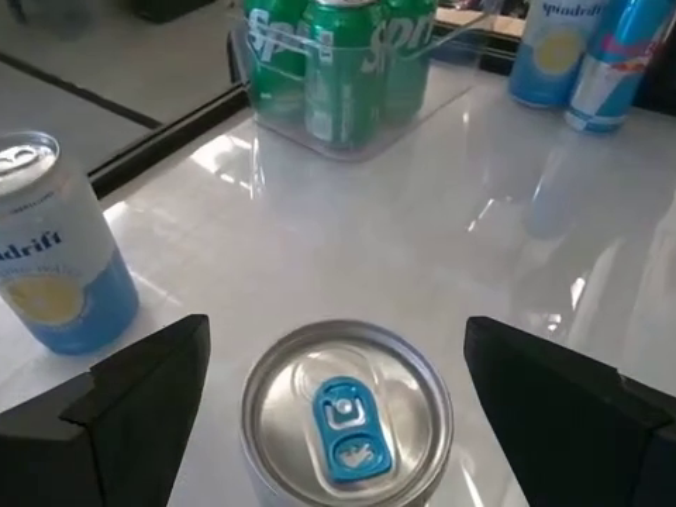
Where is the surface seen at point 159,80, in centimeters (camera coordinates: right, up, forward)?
(-102.0, 98.7, 253.5)

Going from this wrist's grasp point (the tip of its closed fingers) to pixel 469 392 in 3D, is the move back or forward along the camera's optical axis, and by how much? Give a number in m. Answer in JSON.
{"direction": "forward", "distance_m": 0.151}

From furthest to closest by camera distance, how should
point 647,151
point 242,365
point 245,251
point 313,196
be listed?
point 647,151 > point 313,196 > point 245,251 > point 242,365

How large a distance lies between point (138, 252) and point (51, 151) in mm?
135

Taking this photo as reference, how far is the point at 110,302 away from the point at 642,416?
259 mm

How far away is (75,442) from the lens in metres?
0.052

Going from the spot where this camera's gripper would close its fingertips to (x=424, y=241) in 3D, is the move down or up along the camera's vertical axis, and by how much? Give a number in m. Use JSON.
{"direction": "up", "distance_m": 0.029}

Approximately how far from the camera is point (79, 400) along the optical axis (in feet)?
0.201

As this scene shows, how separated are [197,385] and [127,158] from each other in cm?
35.3

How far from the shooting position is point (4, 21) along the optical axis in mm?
3218

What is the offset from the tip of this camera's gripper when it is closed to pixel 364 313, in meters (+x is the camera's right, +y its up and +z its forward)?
(0.015, -0.019, 0.188)

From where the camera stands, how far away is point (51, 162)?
0.664 ft

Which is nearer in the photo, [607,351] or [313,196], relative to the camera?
[607,351]

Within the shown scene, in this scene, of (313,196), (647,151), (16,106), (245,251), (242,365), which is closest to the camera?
(242,365)

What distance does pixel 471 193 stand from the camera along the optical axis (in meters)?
0.386

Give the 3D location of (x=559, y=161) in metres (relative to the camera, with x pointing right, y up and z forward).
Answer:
(0.195, 0.082, 0.419)

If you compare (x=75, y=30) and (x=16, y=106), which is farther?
(x=75, y=30)

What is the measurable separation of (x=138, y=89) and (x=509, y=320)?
8.767 ft

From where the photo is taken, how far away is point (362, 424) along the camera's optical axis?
151 mm

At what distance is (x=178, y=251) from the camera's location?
1.097 ft

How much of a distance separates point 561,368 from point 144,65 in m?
3.101

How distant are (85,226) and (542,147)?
391 millimetres

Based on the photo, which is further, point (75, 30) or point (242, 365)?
point (75, 30)

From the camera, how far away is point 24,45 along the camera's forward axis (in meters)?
2.903

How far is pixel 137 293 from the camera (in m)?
0.292

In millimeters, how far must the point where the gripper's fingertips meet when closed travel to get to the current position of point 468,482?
161

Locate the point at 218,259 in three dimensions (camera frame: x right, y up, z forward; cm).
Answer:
(-8.8, -0.5, 32.9)
